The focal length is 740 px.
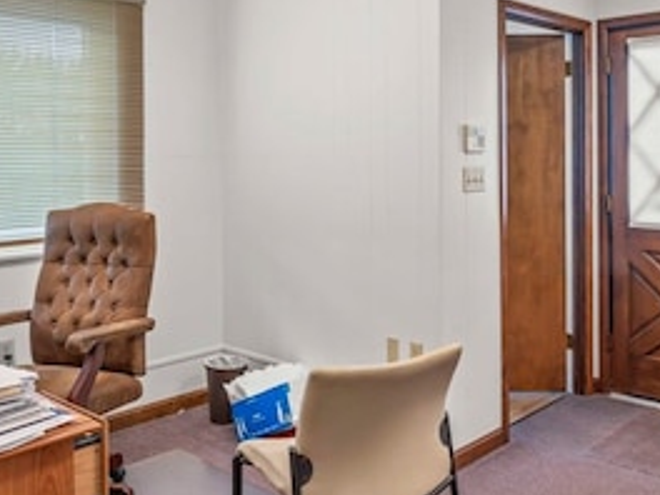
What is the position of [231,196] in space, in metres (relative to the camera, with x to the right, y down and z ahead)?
(-0.55, -0.31, 4.44)

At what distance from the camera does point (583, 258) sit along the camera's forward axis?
13.7ft

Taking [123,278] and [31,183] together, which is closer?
[123,278]

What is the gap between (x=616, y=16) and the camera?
3.89m

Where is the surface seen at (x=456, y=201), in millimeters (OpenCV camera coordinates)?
(585, -214, 3343)

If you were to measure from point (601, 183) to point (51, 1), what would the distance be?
3053 mm

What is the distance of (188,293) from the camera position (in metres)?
4.40

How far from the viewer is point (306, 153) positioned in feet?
12.8

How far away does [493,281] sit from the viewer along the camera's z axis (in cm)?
358

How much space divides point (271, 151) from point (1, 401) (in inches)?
97.9

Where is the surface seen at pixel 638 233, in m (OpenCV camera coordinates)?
(1.75, -0.07, 3.99)

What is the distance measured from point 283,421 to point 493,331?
1.07m

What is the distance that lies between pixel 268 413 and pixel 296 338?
0.53 metres

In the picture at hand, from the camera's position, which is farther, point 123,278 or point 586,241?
point 586,241

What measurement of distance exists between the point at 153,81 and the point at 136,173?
0.52 meters

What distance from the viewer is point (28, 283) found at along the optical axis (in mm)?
3885

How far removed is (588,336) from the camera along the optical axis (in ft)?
13.8

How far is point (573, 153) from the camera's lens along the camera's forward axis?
13.6 feet

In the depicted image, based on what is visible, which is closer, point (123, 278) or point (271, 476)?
point (271, 476)

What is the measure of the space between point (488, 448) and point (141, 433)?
1.74 m

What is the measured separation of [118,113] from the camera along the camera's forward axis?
4.10m

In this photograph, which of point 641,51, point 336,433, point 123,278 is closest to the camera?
point 336,433

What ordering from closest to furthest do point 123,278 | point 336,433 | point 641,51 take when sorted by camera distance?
point 336,433
point 123,278
point 641,51
